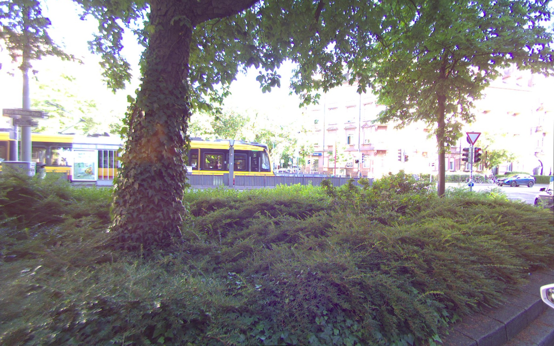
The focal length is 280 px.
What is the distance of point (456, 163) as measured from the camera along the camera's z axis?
4751 centimetres

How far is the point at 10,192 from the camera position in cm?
479

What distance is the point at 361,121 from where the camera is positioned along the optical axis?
152 feet

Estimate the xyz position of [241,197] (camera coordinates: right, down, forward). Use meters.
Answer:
(-0.82, 0.47, 6.12)

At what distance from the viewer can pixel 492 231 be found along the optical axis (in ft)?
13.5

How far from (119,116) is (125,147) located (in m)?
0.38

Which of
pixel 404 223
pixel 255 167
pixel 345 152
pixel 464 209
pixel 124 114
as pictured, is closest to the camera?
pixel 124 114

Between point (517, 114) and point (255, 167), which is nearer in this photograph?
point (255, 167)

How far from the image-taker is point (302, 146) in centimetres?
4765

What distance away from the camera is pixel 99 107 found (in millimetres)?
33542

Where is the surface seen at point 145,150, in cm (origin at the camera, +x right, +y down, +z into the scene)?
(-154, -27, 329)

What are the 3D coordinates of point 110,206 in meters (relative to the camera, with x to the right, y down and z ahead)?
(-1.93, 0.34, 3.25)

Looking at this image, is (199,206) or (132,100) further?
(199,206)

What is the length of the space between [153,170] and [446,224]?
4000mm

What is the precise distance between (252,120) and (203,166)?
17.2 metres

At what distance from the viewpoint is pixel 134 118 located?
3.31 m

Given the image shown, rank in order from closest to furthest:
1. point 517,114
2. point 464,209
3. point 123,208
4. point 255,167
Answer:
point 123,208 → point 464,209 → point 255,167 → point 517,114

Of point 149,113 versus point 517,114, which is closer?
point 149,113

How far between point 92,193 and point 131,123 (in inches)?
132

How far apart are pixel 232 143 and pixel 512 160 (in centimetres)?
4363

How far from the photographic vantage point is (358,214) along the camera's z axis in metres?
4.75

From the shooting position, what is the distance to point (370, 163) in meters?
42.0

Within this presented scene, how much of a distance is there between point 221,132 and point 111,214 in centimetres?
3459
